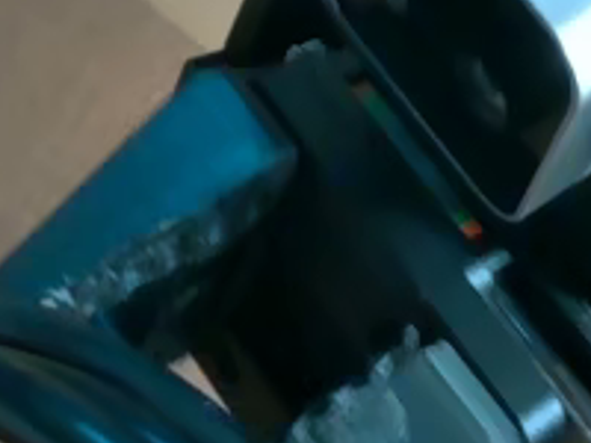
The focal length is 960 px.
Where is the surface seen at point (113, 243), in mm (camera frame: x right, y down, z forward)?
(-24, 3, 134)

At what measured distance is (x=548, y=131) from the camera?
0.10 m

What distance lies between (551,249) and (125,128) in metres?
0.65

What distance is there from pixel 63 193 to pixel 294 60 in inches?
21.78

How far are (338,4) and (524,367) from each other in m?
0.06

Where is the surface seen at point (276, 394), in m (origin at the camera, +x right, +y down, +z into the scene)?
(-0.003, 0.031, 0.170)

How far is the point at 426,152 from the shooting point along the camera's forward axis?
14.5 cm

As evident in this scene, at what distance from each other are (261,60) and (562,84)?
79 millimetres

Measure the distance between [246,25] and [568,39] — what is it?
82mm

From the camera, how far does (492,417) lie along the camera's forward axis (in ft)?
0.41

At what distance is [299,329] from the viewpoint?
0.16 meters

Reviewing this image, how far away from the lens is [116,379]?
0.08 meters

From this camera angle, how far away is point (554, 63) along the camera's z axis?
3.59 inches

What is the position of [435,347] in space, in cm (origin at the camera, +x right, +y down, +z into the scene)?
(2.0, 1.7, 13.1)

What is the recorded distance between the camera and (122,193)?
0.449 feet

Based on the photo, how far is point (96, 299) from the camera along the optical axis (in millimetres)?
138

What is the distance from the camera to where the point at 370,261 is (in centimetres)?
14.0

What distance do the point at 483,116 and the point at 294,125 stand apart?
1.53 inches
